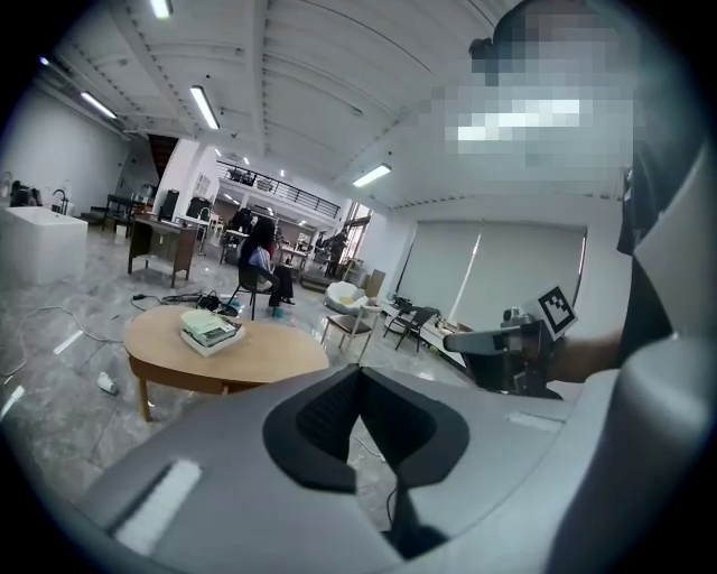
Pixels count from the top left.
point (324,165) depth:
3.48 metres
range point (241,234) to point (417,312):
4.18 metres
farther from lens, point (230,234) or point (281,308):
point (230,234)
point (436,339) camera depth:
2.86 metres
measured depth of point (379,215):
5.40 metres
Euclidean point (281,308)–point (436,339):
2.66 metres
